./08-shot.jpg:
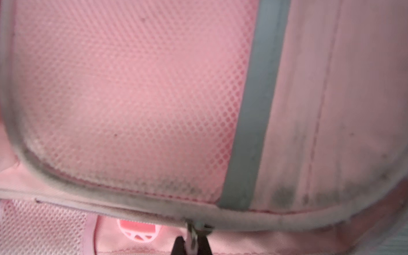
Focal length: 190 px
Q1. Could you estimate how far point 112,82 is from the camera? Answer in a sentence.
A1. It's roughly 6.8 cm from the lens.

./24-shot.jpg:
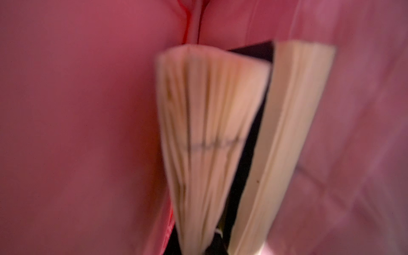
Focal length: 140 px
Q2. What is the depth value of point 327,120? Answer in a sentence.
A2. The depth is 6.0 cm.

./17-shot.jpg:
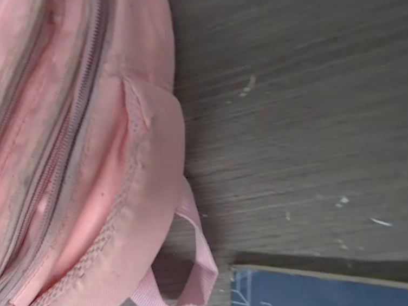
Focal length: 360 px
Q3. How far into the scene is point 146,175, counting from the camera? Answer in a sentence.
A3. It's 15.1 cm away.

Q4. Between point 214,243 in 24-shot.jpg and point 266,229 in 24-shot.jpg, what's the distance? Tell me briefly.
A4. Estimated: 4.9 cm.

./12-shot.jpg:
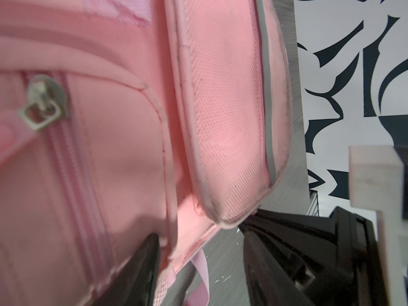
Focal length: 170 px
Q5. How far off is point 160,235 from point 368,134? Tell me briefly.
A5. Approximately 62.5 cm.

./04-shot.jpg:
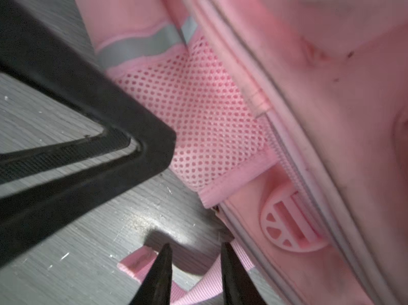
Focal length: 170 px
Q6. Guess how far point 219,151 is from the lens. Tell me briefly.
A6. Depth: 7.6 cm.

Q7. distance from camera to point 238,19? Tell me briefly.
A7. Approximately 6.2 cm.

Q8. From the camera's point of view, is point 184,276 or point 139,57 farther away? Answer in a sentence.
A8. Point 184,276, it's more distant.

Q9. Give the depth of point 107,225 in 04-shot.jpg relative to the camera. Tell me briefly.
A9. Roughly 13.3 cm.

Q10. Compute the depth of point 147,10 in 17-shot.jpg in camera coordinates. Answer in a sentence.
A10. That's 18.4 cm.

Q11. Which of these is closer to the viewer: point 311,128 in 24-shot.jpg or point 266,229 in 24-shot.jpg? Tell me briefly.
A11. Should be point 311,128 in 24-shot.jpg.

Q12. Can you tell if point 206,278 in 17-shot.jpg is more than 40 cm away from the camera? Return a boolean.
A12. false

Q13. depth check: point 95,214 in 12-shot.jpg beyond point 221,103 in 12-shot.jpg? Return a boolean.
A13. false

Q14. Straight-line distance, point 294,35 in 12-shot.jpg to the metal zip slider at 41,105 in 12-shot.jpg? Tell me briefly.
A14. Somewhere around 57.8 cm.

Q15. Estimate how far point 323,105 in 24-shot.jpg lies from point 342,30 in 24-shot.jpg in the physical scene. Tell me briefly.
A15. About 2.6 cm, straight-line.

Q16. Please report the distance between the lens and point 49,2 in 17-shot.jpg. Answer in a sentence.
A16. The camera is 16.4 cm from point 49,2 in 17-shot.jpg.

